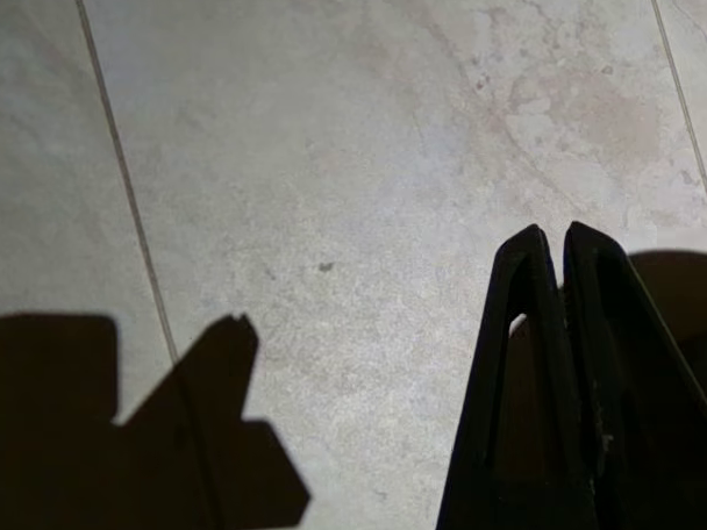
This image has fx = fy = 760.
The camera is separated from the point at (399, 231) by 378 mm.
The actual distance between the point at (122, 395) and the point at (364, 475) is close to 112 mm.
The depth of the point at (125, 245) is 355 mm.
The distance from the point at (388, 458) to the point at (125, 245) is 153 mm.
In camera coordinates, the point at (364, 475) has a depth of 358 mm.
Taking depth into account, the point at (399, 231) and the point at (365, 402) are 85 mm apart.
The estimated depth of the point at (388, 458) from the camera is 361 mm.
